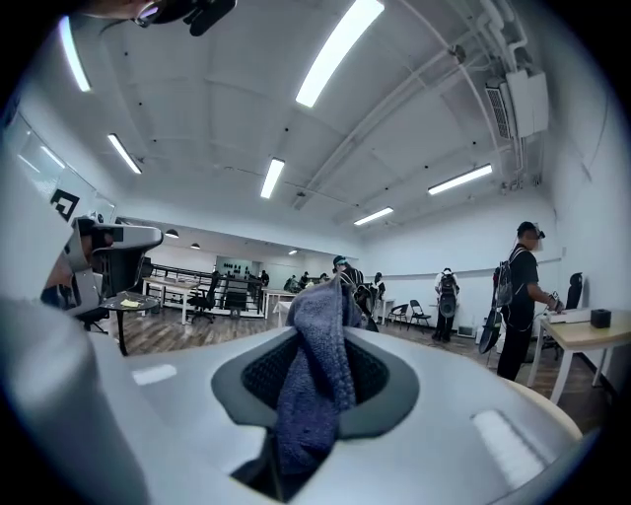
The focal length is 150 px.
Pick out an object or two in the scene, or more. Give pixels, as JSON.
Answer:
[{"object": "cloth", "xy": [316, 365]}]

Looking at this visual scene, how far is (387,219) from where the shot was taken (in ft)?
14.48

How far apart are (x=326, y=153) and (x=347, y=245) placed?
11.068ft

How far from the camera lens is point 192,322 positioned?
2345 millimetres

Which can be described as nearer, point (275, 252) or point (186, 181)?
point (186, 181)

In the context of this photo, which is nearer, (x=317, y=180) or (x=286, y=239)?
(x=317, y=180)

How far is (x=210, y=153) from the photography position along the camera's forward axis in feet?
8.37

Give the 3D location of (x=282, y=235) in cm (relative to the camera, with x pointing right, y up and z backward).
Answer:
(-99.7, 47.7, -430.5)

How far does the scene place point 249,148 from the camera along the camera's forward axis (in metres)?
2.55

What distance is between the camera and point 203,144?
2289 millimetres

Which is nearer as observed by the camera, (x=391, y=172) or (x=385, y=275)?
(x=391, y=172)

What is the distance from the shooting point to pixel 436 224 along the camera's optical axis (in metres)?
3.24

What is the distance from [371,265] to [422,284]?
1904 mm

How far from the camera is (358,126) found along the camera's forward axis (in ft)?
6.08

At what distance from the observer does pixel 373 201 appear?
376.3 cm

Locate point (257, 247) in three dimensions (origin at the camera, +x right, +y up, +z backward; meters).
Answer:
(-2.280, 0.167, -5.567)

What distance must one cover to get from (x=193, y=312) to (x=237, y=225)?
2434mm

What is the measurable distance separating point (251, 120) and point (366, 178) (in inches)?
100.38
